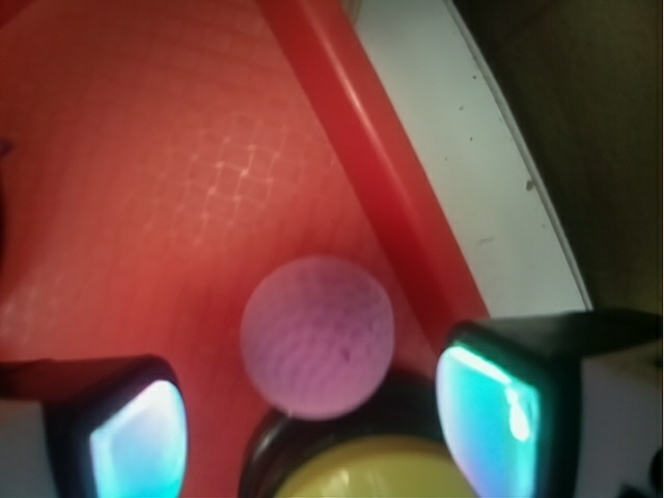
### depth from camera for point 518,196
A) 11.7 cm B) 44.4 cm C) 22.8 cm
A

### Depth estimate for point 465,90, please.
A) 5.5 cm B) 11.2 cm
B

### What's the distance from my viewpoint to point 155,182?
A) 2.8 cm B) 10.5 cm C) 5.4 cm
B

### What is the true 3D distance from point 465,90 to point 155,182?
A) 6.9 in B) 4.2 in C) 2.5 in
B

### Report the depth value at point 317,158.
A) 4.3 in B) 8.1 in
A

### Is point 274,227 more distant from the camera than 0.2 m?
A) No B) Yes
A

